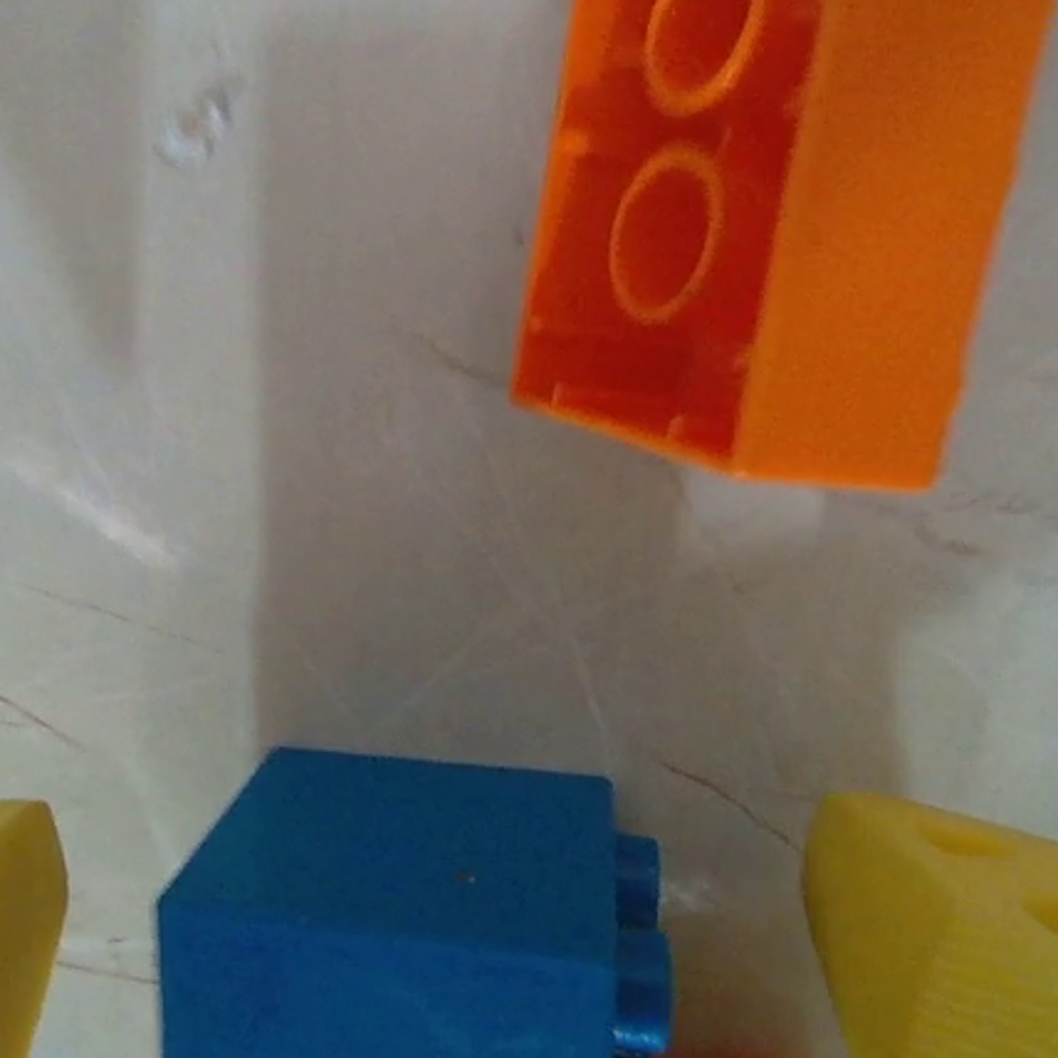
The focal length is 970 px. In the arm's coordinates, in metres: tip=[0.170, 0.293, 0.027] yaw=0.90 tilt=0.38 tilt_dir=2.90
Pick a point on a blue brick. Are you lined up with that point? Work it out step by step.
Blue brick: at (404, 925)
Where the gripper would land: (431, 848)
Error right in the image ≈ 0.000 m
Error up in the image ≈ 0.001 m
Image right, in the arm's axes = (cos(yaw), sin(yaw)) = (cos(0.90), sin(0.90)) = (0.622, 0.783)
Image up, in the arm's axes = (-sin(yaw), cos(yaw)) = (-0.783, 0.622)
Move = error right · image right + error up · image up = 0.000 · (0.622, 0.783) + 0.001 · (-0.783, 0.622) = (-0.001, 0.001) m
Goal = tip + move = (0.170, 0.293) + (-0.001, 0.001) = (0.169, 0.294) m
Length of the move = √((-0.001)² + 0.001²) = 0.001 m
Lined up (within 0.02 m)? 0.001 < 0.02, so yes
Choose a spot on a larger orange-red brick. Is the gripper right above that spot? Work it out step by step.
Larger orange-red brick: at (799, 184)
Where the gripper would land: (431, 848)
Error right in the image ≈ 0.027 m
Error up in the image ≈ 0.057 m
Image right, in the arm's axes = (cos(yaw), sin(yaw)) = (cos(0.90), sin(0.90)) = (0.622, 0.783)
Image up, in the arm's axes = (-sin(yaw), cos(yaw)) = (-0.783, 0.622)
Move = error right · image right + error up · image up = 0.027 · (0.622, 0.783) + 0.057 · (-0.783, 0.622) = (-0.028, 0.057) m
Goal = tip + move = (0.170, 0.293) + (-0.028, 0.057) = (0.142, 0.350) m
Length of the move = √((-0.028)² + 0.057²) = 0.064 m
Lined up (within 0.02 m)? 0.064 ≥ 0.02, so no
